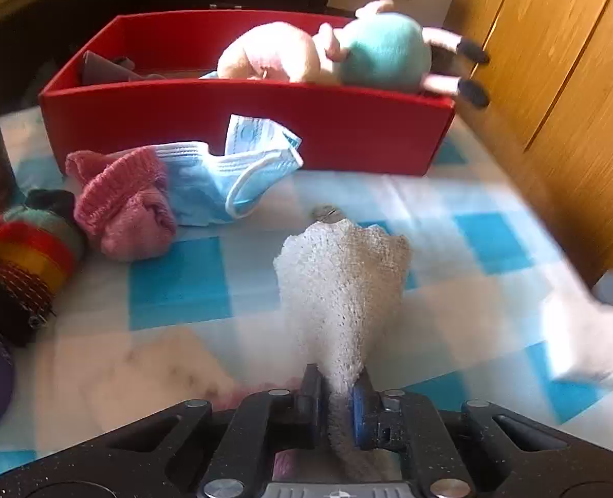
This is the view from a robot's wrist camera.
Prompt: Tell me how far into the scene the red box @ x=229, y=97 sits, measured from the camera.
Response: About 211 mm from the camera.

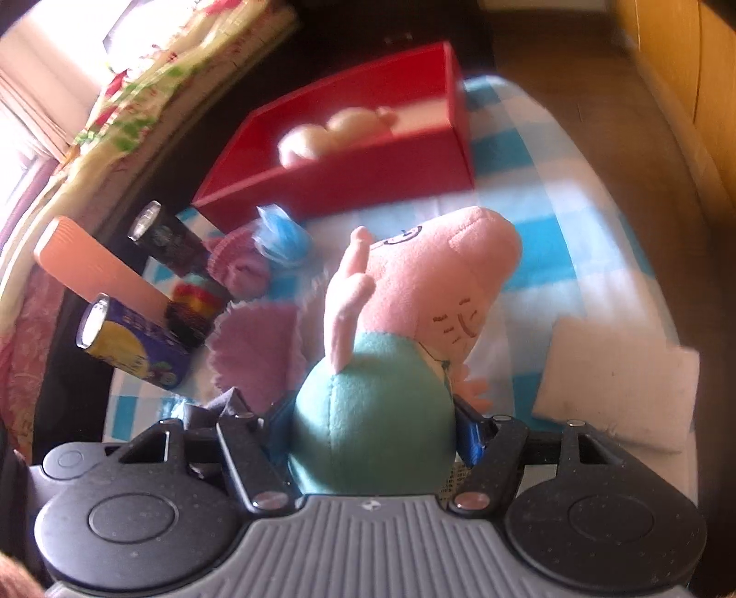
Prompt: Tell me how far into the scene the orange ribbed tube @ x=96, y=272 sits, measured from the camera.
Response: About 250 mm from the camera.

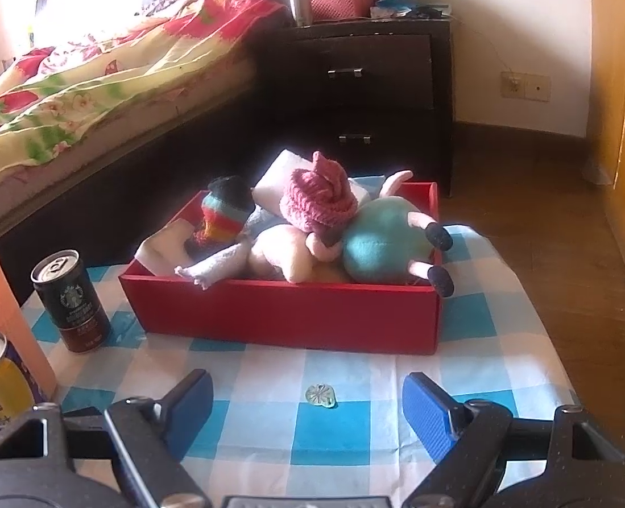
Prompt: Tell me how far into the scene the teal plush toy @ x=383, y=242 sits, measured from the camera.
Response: About 295 mm from the camera.

